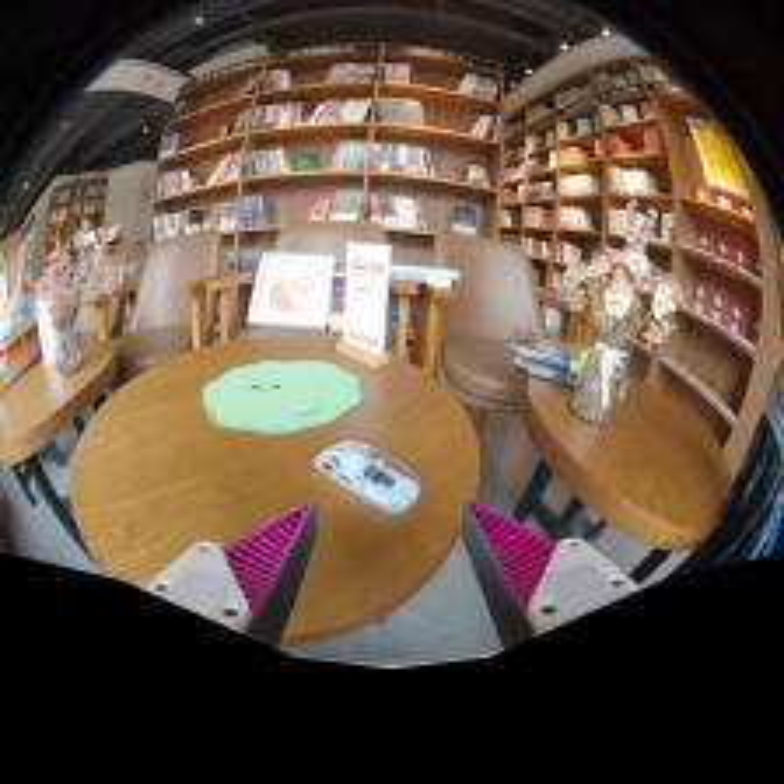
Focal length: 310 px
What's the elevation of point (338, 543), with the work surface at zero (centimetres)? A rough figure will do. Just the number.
0
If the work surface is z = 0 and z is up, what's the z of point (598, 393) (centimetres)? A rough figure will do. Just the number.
5
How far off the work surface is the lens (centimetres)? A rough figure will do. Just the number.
23
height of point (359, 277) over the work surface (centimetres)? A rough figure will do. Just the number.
15
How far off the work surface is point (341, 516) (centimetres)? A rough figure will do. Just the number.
0
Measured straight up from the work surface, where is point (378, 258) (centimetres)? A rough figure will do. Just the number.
19
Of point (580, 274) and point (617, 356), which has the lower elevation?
point (617, 356)
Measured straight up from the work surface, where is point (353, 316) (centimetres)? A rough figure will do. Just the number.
7
